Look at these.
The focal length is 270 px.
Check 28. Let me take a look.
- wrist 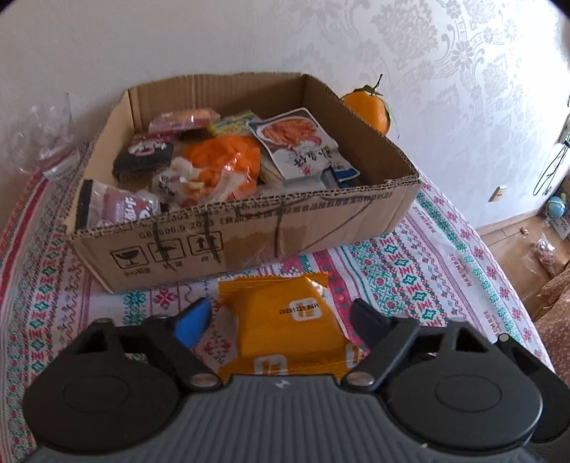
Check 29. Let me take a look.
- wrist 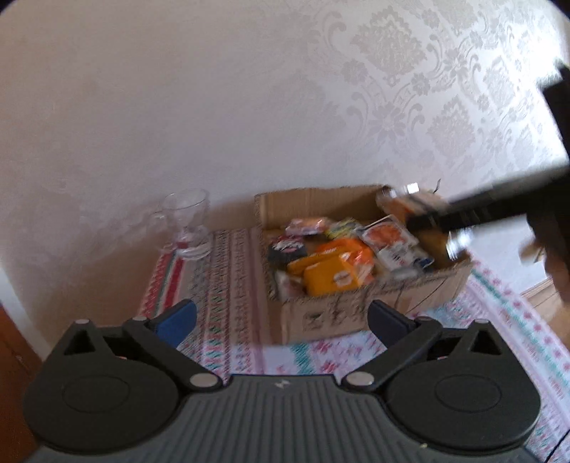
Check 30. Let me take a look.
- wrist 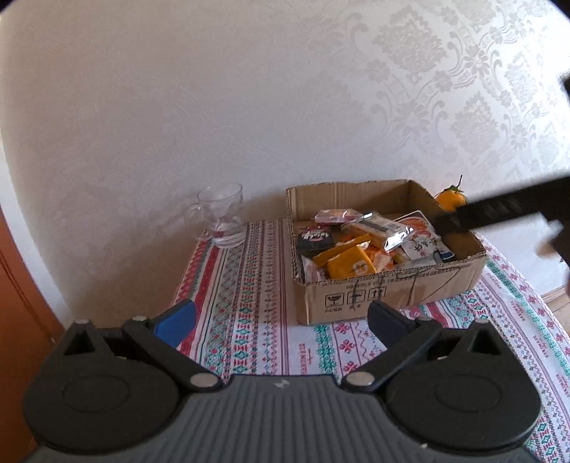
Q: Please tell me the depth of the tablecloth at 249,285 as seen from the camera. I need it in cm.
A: About 37.0 cm from the camera.
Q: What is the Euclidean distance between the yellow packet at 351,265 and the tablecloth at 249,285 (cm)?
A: Roughly 15.0 cm.
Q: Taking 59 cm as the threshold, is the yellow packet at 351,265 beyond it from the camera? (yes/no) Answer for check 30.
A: No.
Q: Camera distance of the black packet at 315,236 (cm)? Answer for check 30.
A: Maybe 39.0 cm.
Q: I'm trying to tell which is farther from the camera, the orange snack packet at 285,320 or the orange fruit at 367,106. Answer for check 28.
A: My answer is the orange fruit.
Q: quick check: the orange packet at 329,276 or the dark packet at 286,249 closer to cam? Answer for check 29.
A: That would be the orange packet.
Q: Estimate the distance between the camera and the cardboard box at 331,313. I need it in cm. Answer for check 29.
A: Estimated at 24.5 cm.
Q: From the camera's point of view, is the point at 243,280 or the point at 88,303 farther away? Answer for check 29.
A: The point at 88,303, it's more distant.
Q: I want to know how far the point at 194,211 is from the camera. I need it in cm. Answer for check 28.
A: Around 13.1 cm.
